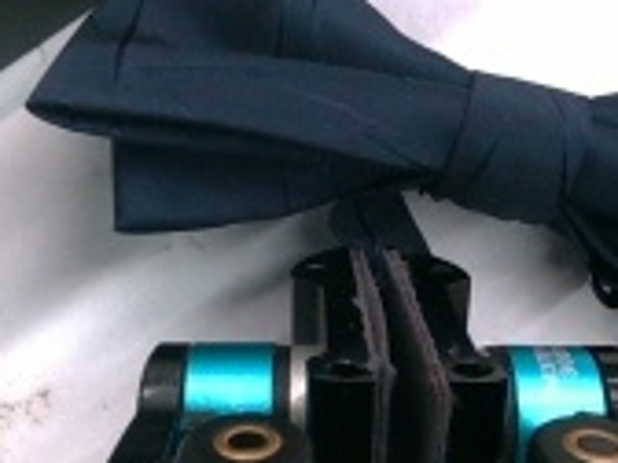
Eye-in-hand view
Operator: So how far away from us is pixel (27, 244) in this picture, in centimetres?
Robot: Approx. 12.2 cm
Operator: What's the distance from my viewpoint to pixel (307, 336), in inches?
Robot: Approx. 3.6 in
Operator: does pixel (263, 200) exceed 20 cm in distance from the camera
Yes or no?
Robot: No
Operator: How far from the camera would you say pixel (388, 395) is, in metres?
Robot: Approx. 0.077 m
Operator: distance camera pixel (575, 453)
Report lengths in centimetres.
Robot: Approx. 6.7 cm
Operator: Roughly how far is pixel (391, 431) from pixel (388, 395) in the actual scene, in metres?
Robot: Approx. 0.005 m
